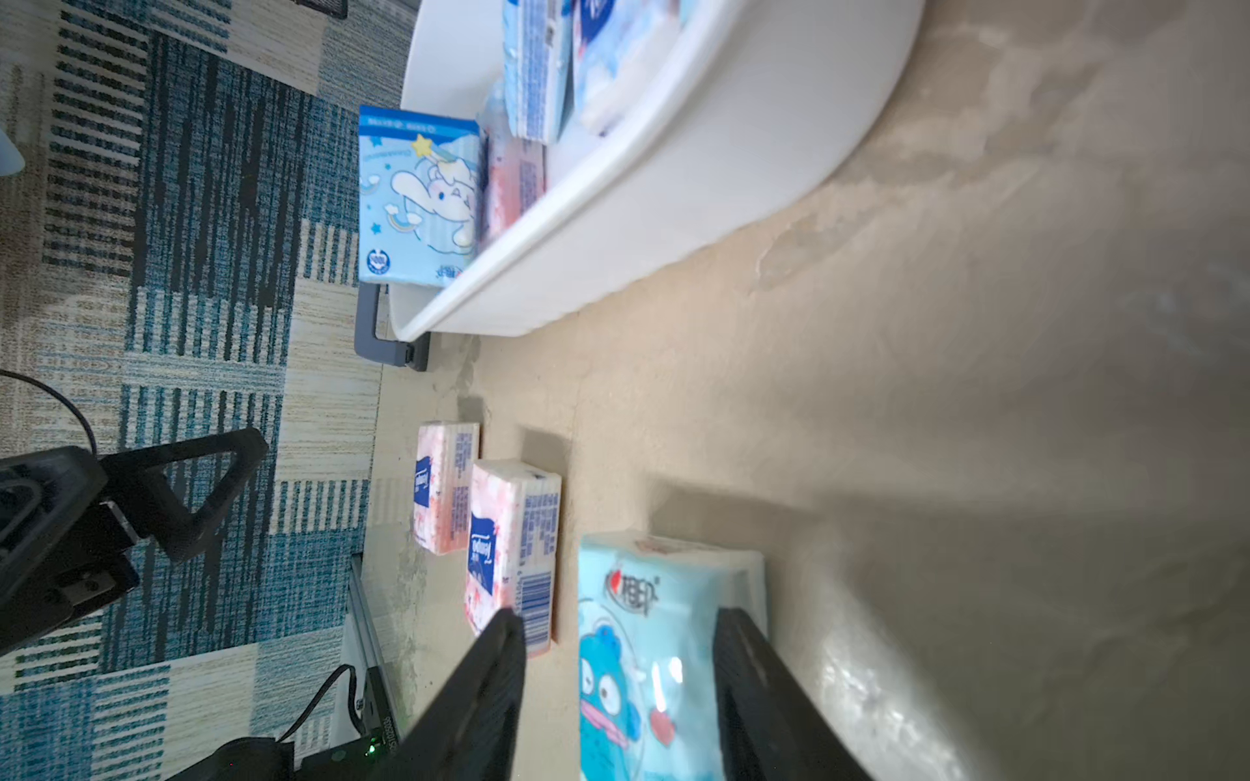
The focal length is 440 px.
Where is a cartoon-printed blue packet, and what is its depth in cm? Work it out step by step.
Pixel: (418, 153)
Edges: (360, 196), (479, 198)
Size in pixels = √((479 - 360)² + (198 - 196)²) = 119 px
Physical size ≈ 5.4 cm
Depth = focal length · physical size / size in pixels = 440 · 5.4 / 119 = 20.0 cm
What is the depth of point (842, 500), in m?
0.108
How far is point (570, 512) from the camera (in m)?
0.200
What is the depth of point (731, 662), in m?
0.083
